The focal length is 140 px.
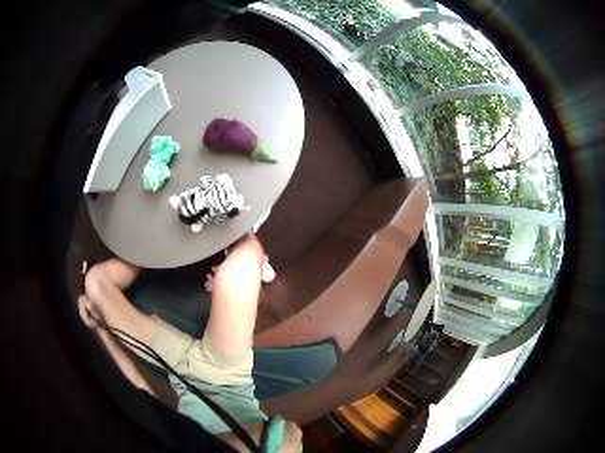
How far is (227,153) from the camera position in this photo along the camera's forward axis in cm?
34.4

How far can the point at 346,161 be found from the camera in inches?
43.96

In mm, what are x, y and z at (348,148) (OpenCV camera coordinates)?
(355, -602, 1116)

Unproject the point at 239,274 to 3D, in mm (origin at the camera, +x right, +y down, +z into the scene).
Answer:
(-173, 144, 326)

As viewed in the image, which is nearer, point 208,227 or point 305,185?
point 208,227

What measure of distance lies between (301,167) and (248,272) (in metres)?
0.80

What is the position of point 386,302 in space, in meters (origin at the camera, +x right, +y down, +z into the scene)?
(1.267, 1.356, 1.870)

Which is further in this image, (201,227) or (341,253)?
(341,253)

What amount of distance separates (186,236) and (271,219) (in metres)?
0.59

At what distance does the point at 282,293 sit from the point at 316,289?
209 millimetres

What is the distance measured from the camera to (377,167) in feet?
4.13

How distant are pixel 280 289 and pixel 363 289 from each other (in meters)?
0.47

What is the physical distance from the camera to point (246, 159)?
369mm

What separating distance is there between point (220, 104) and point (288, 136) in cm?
24.0

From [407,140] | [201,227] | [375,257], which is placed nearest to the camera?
[201,227]

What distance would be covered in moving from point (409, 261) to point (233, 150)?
269.9 cm

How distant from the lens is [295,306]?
1.910ft

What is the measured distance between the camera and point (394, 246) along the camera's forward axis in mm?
789

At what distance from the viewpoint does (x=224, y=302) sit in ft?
0.91

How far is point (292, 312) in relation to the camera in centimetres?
55.7

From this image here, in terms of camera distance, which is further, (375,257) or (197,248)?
(375,257)

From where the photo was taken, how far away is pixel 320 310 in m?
0.59

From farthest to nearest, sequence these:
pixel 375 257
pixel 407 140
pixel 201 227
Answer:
1. pixel 407 140
2. pixel 375 257
3. pixel 201 227
